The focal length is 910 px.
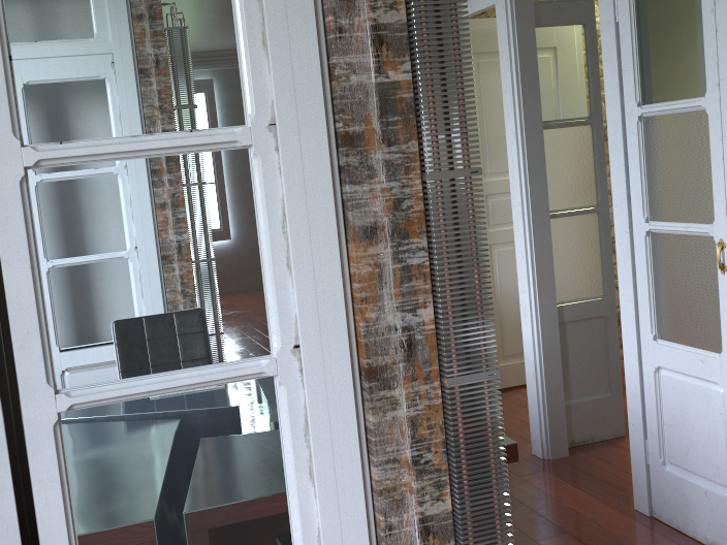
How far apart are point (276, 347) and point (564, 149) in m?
3.06

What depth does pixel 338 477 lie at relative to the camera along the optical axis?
1.76 metres

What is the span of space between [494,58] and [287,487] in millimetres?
4276

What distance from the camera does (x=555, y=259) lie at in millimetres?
4498

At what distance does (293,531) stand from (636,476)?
2353mm

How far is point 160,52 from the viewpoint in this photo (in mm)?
1606

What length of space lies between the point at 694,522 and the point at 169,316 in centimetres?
254

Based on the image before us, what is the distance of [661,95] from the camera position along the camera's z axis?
331 cm

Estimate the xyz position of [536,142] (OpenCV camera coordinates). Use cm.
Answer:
(80, -60, 429)

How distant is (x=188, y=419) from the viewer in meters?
1.68

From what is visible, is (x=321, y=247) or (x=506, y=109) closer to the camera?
(x=321, y=247)

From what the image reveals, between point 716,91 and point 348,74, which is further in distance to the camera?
point 716,91

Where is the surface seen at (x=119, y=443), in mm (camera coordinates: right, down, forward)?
(-442, 309, 1643)

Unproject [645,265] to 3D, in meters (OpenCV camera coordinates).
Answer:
(1.07, -0.03, 3.51)

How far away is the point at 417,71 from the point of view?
171 cm

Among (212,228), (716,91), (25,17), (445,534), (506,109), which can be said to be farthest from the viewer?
(506,109)

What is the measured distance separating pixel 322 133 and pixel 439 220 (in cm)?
28

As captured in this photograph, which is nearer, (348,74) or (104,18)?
(104,18)

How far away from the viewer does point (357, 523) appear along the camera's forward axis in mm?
1784

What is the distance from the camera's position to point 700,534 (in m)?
3.44

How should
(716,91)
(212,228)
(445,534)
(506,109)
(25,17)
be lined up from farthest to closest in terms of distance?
(506,109) > (716,91) > (445,534) > (212,228) > (25,17)

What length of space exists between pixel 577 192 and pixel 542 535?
1705 mm

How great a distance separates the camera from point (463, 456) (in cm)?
181
